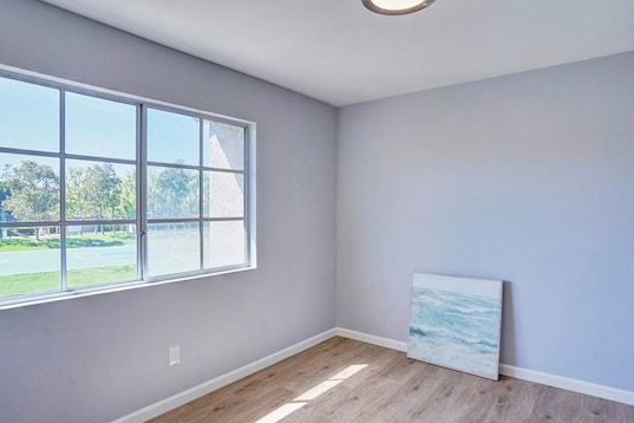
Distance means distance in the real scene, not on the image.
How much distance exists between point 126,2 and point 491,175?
9.48 ft

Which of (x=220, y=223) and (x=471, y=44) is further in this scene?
(x=220, y=223)

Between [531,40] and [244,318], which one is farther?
[244,318]

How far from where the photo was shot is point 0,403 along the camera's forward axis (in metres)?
1.87

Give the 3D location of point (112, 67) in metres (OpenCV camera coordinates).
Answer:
(-1.26, -0.88, 2.31)

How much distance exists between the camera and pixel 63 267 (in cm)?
217

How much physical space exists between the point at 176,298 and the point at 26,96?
1.49 meters

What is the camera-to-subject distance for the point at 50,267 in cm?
212

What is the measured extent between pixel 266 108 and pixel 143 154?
1181 mm

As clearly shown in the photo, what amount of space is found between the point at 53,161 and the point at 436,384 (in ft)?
10.0

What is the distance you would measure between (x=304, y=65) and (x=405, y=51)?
783 mm

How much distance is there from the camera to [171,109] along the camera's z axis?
2687 mm

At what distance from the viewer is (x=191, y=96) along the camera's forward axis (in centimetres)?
273

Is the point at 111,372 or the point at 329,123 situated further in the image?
the point at 329,123

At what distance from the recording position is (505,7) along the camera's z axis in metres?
2.04

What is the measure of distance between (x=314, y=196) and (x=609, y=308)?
8.51 ft

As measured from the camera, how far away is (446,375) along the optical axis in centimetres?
308

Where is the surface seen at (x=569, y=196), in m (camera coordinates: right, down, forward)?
(1.94, -0.11, 2.82)

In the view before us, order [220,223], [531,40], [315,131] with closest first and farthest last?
1. [531,40]
2. [220,223]
3. [315,131]

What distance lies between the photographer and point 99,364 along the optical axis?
87.8 inches

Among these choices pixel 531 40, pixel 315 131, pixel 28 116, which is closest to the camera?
pixel 28 116

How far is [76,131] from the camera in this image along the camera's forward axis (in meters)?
2.22

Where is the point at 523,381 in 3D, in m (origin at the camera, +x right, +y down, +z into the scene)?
(1.66, 1.36, 2.95)
